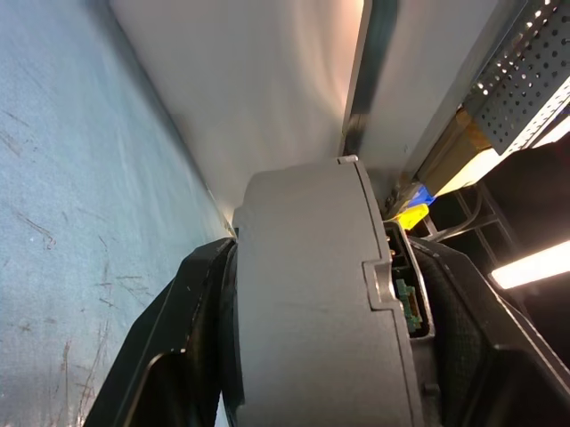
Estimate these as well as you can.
1. camera to the surface at (261, 248) distance pls
Measure in mm.
74
2. The surface at (93, 163) vs the surface at (244, 222): how much deeper into the scene is the first, in mm?
191
3. Looking at this photo, what's the depth of the motor housing @ (312, 303), in mm?
66
4. How much deeper does the surface at (98, 181) sit in the image than the surface at (108, 352), in mm?
67
5. Report the depth value at the surface at (65, 20). Measure in mm.
318
6. The surface at (380, 365): more than 40 millimetres from the lens or not? True or false?
true
